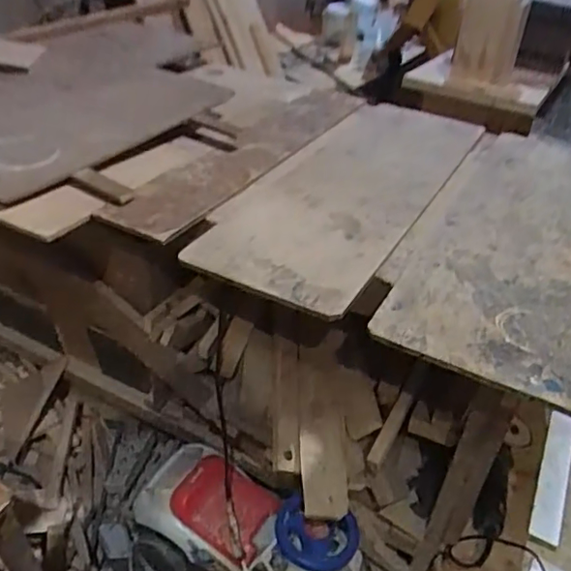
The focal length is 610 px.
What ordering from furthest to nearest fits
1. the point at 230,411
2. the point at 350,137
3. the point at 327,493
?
the point at 350,137, the point at 230,411, the point at 327,493

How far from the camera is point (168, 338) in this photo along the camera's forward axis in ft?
4.464

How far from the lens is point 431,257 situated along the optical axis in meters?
1.068

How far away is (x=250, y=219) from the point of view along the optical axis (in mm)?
1148

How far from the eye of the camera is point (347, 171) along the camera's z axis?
4.442 feet

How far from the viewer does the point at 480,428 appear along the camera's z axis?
1093mm

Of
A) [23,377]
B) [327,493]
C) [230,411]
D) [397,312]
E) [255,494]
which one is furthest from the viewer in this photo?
[23,377]

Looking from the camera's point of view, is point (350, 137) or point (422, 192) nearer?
point (422, 192)

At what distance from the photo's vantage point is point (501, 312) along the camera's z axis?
94.9 cm

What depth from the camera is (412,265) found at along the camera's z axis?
1.055m

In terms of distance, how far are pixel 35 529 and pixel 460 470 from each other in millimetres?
992

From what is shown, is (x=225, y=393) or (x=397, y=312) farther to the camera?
(x=225, y=393)

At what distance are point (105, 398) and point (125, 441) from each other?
0.448ft

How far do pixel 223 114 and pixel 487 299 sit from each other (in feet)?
2.893

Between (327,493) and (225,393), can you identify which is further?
(225,393)

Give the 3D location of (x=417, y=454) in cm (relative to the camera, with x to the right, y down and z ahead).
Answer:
(30.3, 38.8, 139.1)

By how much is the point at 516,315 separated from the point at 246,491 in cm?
76.8

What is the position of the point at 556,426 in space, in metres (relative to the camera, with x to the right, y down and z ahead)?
(0.900, 0.467, 2.008)

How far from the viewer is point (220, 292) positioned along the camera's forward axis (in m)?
1.314

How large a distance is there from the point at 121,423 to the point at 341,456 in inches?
32.86

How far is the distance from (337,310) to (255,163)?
573mm

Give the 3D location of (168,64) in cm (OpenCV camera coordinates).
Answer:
(-34.5, -65.4, 179.2)

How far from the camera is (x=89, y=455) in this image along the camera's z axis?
164.8cm
